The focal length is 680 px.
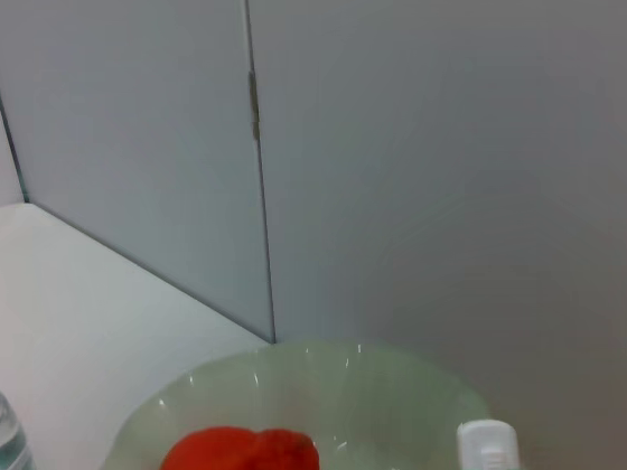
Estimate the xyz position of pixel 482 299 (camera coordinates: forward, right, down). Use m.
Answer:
(0.357, 0.089, 0.034)

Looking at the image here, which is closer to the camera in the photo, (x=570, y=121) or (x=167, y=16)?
(x=570, y=121)

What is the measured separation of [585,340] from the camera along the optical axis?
1.055 feet

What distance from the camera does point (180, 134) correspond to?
50.2cm

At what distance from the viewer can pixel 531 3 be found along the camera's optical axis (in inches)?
11.06

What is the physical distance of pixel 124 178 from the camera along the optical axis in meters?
0.59

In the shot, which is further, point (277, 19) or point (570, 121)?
point (277, 19)

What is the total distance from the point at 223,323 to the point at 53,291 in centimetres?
16.5

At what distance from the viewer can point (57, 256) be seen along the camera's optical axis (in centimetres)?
65.3

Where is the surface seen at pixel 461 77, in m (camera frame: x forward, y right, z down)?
(0.316, 0.069, -0.073)

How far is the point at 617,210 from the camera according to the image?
0.942 feet

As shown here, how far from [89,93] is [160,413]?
1.019 feet

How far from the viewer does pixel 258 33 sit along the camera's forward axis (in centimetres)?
40.2

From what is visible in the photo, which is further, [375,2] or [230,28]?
[230,28]

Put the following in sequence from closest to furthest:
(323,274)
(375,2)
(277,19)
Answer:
(375,2) → (277,19) → (323,274)

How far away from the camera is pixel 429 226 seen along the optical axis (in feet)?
1.20

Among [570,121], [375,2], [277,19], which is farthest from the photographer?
[277,19]

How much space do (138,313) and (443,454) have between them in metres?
0.29

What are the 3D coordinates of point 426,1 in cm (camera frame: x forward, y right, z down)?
(31.5, 5.2, -10.7)

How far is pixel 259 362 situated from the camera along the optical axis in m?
0.42

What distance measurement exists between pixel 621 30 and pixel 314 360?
0.25 meters

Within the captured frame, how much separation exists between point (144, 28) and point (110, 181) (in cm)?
17.4

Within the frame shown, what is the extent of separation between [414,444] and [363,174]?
6.27 inches
